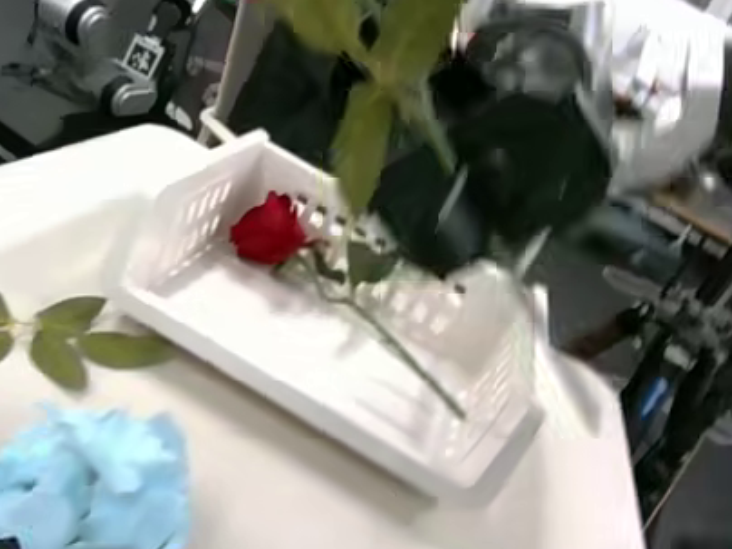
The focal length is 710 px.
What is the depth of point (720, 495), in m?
2.301
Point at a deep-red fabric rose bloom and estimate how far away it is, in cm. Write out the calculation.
Location: (270, 232)
Endpoints: (242, 257), (294, 214)
Apparent size = sqrt((294 - 242)**2 + (257 - 214)**2) = 67 px
Real size ~ 7.2 cm
Distance from the camera = focal length * real size / apparent size = 710 * 7.2 / 67 = 76.3 cm
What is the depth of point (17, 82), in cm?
227.5
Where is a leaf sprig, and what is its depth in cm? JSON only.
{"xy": [62, 341], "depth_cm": 54.0}
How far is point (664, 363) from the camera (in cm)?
106.1
